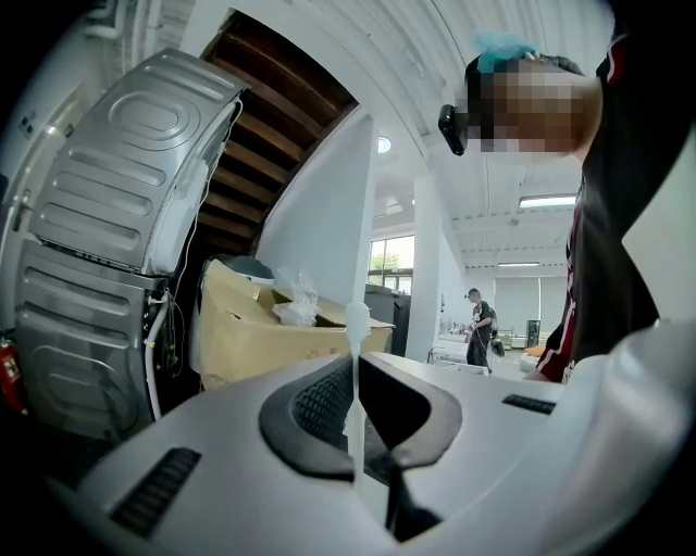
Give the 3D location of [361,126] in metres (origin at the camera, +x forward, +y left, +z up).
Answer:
(1.158, -0.110, 1.325)

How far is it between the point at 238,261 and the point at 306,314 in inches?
34.50

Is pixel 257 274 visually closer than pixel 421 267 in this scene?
Yes

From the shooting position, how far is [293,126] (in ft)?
3.551

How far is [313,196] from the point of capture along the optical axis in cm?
135.8

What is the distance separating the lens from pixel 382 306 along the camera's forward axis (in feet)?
4.207

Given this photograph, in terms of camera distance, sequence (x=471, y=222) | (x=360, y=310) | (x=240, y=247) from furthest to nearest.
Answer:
(x=471, y=222), (x=240, y=247), (x=360, y=310)

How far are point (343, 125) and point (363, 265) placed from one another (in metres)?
1.606

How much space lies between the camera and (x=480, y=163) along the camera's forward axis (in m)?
1.459

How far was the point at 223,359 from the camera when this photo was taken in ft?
0.855

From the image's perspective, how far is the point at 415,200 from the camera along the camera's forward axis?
5.493 ft

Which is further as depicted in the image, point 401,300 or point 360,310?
point 401,300

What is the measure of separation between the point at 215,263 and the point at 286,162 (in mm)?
1307

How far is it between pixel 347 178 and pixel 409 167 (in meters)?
0.975

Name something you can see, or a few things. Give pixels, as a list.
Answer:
- white toothbrush (357, 349)

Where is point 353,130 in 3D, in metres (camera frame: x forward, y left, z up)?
(1.219, -0.044, 1.331)

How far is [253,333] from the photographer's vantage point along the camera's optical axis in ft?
0.894

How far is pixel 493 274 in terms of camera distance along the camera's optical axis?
406.7 centimetres
